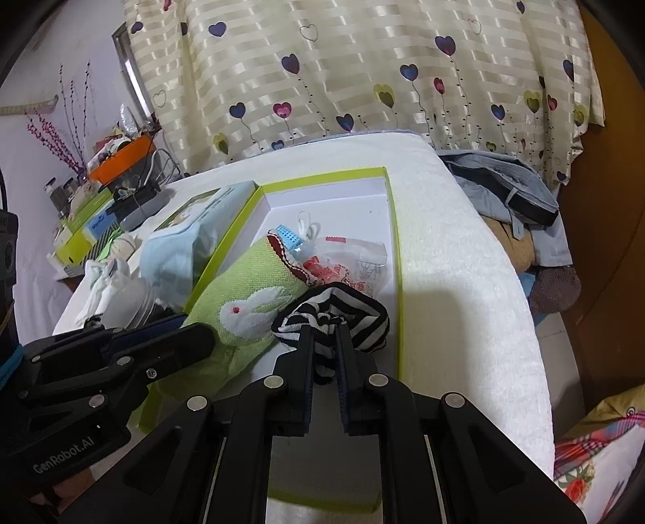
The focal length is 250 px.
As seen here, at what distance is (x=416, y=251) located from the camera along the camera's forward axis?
7.66 inches

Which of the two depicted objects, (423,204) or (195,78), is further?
(195,78)

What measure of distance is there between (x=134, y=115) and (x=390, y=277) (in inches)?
41.66

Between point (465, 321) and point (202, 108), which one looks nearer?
point (465, 321)

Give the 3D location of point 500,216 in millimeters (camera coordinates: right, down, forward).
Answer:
(375, -113, 412)

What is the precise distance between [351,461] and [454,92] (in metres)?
0.80

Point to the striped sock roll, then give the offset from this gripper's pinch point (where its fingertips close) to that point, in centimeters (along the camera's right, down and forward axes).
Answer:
(343, 319), offset (1.0, -1.2, -0.5)

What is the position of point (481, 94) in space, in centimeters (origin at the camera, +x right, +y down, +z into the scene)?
(44.2, -48.4, 44.5)

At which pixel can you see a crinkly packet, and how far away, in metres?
(351, 265), 0.147 metres

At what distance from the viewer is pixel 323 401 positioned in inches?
5.14

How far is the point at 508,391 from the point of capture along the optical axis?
0.10 metres

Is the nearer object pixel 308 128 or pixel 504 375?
pixel 504 375

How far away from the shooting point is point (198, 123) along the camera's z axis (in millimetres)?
555

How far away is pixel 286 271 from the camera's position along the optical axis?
0.12 m

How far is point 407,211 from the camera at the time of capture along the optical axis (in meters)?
0.23

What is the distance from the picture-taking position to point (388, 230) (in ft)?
0.72

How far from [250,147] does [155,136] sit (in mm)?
462

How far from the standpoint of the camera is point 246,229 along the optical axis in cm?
25.3

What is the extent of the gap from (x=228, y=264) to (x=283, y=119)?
21.74 inches
